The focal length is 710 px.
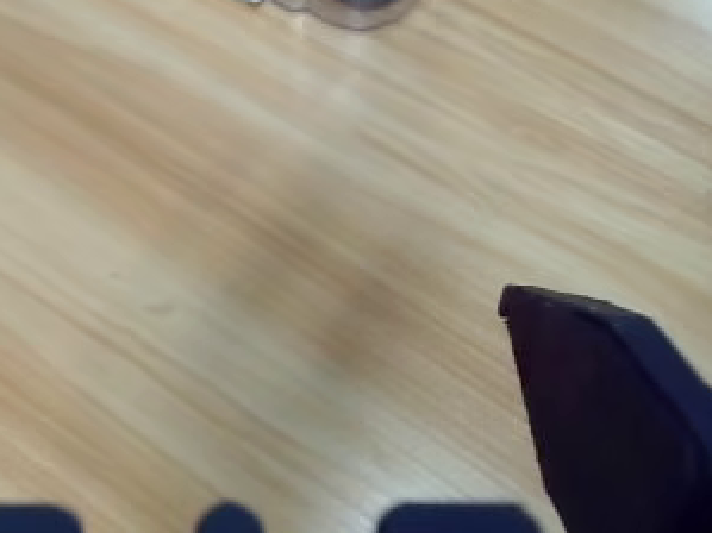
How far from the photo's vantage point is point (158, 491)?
301 mm

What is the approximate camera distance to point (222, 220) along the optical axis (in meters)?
0.337

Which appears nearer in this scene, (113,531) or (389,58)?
(113,531)

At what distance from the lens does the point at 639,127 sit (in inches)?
14.24

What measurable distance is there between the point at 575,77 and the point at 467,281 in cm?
11.2

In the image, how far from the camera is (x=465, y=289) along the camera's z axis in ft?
1.101

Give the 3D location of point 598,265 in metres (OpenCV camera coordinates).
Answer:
(0.107, 0.001, 0.343)

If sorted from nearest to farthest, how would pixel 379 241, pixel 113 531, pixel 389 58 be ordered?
1. pixel 113 531
2. pixel 379 241
3. pixel 389 58

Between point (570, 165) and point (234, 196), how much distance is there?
0.156 meters

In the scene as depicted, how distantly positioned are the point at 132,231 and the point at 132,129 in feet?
0.174

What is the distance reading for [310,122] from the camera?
353 millimetres

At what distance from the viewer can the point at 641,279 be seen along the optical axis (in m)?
0.342

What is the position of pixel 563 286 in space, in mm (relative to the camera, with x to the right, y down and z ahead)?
(91, 10, 339)

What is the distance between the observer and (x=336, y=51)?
364 mm

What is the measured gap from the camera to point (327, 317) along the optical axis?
32.8cm

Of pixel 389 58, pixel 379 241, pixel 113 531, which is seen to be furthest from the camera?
pixel 389 58

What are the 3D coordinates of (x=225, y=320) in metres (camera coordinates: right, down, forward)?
(-0.060, 0.025, 0.324)

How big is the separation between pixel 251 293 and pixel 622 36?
8.41 inches

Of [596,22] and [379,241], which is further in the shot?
[596,22]

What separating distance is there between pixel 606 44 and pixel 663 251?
103mm

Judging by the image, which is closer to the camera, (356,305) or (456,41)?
(356,305)

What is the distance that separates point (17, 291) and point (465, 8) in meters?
0.258

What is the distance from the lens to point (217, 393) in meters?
0.315
